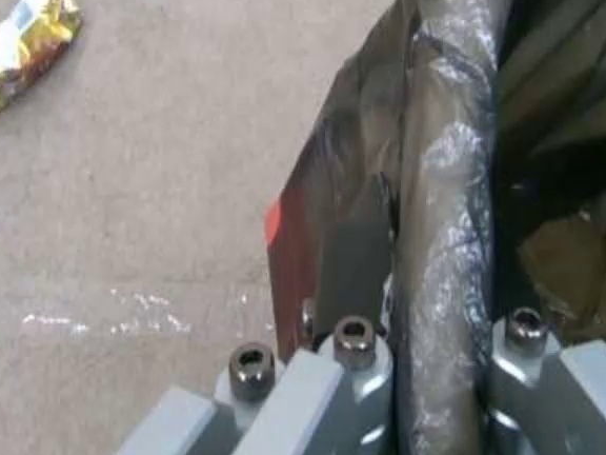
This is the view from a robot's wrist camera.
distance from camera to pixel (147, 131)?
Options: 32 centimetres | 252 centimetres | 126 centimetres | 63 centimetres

63 centimetres

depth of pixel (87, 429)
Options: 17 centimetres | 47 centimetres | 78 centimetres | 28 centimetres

47 centimetres

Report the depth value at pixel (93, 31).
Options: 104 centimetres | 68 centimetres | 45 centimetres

68 centimetres

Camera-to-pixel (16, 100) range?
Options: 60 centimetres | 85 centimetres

60 centimetres

